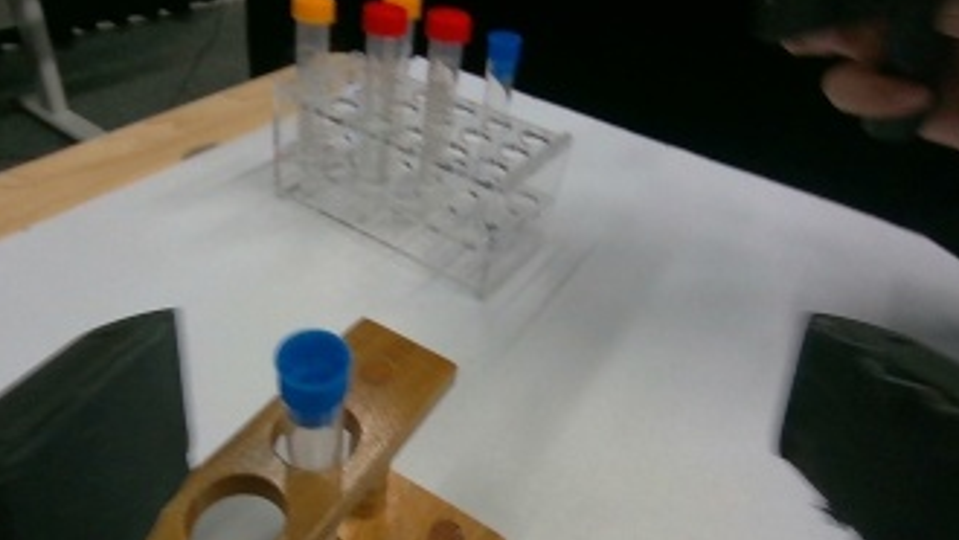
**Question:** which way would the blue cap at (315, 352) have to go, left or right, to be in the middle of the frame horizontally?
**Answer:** Right

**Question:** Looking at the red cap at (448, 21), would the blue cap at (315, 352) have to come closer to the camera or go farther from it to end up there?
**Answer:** Farther

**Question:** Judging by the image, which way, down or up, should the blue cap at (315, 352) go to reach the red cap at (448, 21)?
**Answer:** Up

